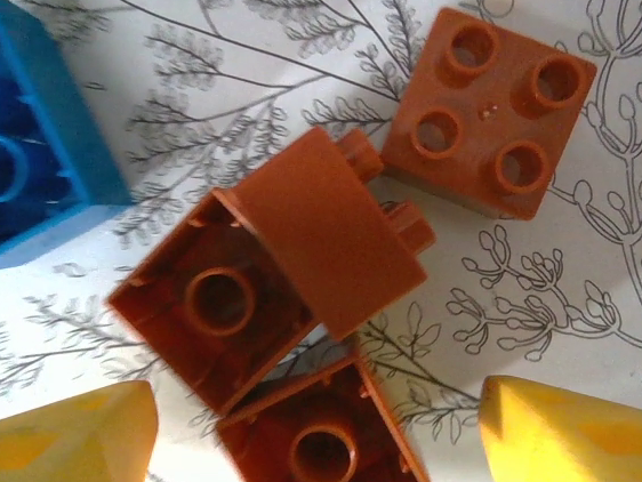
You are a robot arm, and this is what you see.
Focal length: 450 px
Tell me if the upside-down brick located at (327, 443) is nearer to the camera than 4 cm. No
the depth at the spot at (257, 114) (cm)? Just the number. 10.4
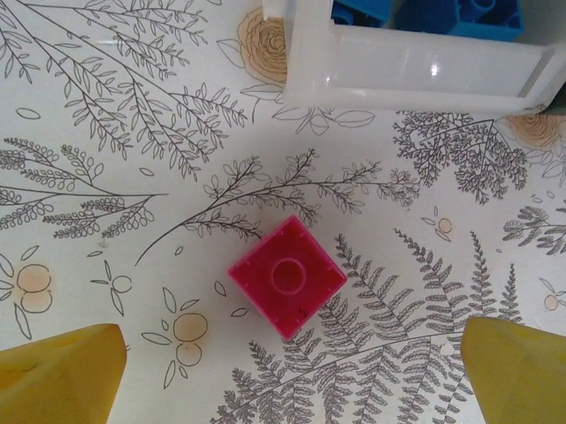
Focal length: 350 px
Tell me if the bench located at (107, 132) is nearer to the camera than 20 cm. Yes
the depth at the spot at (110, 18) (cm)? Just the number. 14.1
